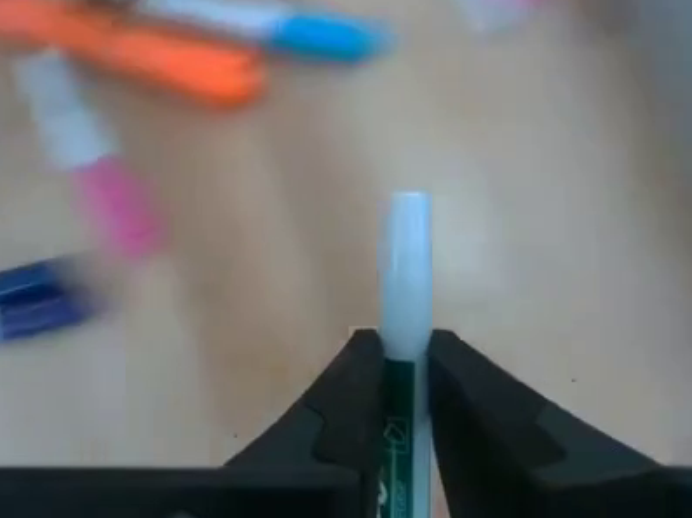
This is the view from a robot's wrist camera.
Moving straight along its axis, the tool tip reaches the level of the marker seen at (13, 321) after 7.3 centimeters.
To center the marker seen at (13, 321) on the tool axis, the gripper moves 12.5 centimeters to the left and 3.3 centimeters down.
